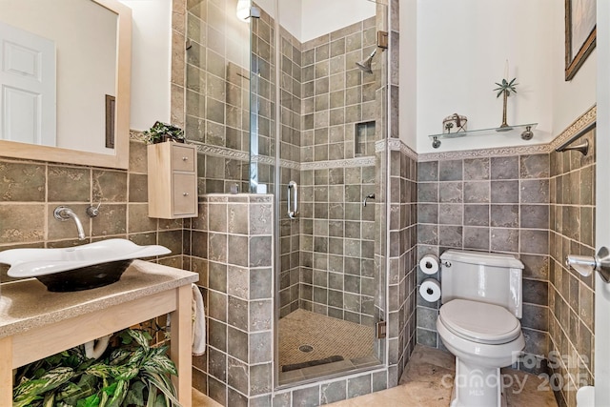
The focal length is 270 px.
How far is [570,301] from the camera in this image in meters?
1.29

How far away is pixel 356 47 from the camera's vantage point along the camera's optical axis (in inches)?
87.0

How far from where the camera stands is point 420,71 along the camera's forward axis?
7.08ft

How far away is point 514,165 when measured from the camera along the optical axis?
1.87 m

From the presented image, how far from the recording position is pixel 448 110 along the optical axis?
2076 millimetres

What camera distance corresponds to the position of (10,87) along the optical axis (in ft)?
3.59

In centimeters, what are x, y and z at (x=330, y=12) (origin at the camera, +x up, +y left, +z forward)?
(167, -22, 236)

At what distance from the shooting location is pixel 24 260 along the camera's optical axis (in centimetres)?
103

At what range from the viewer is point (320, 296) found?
2389 mm

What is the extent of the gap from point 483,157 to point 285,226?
1515mm

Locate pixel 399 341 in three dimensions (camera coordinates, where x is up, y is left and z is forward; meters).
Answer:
(-0.89, -0.61, 1.73)

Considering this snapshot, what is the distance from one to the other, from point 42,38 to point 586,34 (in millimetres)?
2374

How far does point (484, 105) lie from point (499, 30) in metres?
0.52

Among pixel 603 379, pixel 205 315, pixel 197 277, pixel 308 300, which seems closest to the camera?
pixel 603 379

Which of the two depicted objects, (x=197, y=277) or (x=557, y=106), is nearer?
(x=197, y=277)

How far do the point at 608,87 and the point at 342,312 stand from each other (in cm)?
217

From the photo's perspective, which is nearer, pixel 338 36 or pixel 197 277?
pixel 197 277

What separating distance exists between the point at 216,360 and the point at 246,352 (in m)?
0.25

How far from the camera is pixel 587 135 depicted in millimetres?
1109

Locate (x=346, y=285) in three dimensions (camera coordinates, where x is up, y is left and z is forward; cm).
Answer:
(-70, -36, 232)

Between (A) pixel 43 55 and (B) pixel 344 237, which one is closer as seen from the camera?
(A) pixel 43 55

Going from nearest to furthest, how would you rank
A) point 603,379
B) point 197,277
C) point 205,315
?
point 603,379 → point 197,277 → point 205,315

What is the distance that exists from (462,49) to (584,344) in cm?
197
